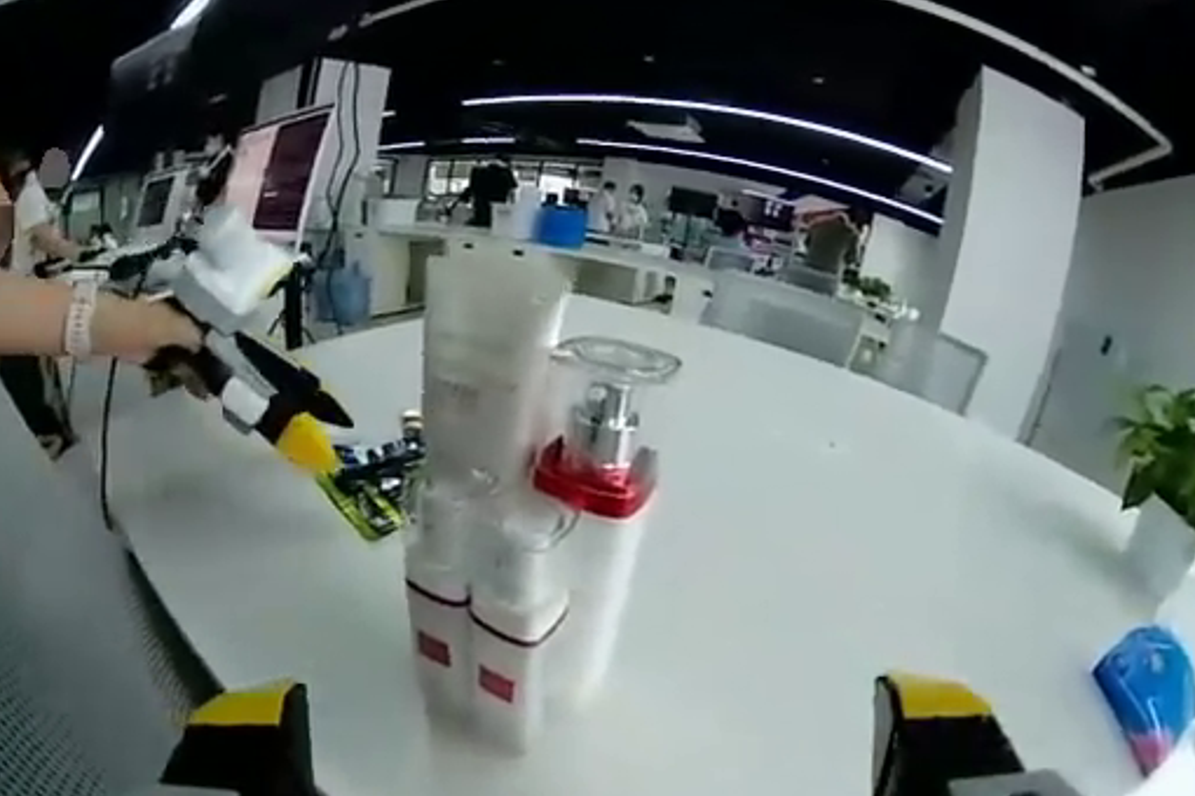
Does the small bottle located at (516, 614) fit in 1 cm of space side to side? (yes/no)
no

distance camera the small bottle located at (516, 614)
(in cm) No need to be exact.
around 15 cm

